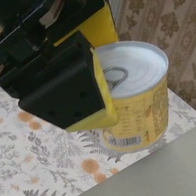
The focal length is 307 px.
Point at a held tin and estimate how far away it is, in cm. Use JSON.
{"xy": [132, 100], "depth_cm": 22.1}
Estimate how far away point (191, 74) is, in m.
0.866
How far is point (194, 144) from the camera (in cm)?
30.2
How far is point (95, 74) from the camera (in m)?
0.191
